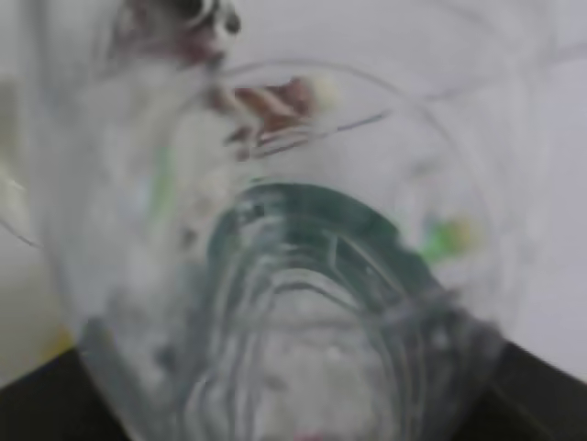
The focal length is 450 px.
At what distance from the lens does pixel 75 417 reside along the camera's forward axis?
0.197ft

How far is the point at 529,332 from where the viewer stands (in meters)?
0.33

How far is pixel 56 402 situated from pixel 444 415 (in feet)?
0.22

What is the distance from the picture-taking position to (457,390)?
80mm

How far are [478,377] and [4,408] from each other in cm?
7.1

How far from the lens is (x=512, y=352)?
80 millimetres

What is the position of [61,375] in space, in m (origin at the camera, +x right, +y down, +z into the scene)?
(-0.037, 0.027, 0.072)

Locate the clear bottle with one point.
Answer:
(303,303)

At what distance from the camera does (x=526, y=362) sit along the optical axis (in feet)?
0.25

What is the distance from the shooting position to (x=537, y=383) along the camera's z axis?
68 mm

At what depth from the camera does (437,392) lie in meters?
0.09

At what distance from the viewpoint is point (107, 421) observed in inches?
2.70

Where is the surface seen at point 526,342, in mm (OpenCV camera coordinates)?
(168, 101, 330)
